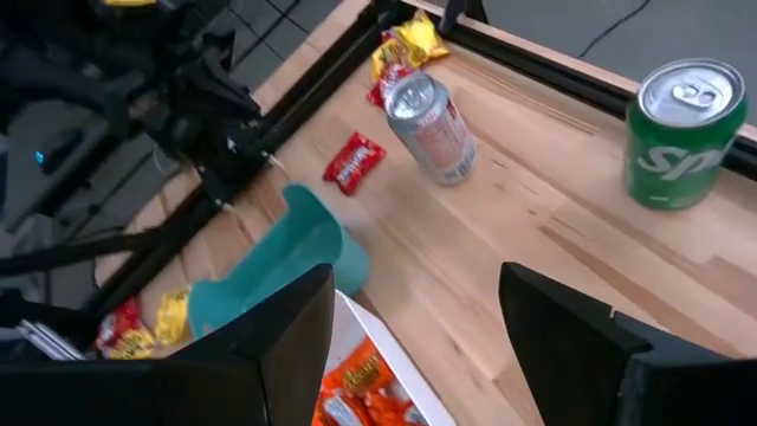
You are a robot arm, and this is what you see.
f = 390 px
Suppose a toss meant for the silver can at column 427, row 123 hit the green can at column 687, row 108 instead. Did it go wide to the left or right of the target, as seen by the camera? right
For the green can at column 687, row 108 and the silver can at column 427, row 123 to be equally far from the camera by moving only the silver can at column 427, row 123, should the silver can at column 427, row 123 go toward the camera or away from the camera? toward the camera
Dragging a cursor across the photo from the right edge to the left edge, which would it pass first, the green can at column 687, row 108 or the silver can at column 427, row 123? the green can
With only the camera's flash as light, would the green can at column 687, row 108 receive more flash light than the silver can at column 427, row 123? yes
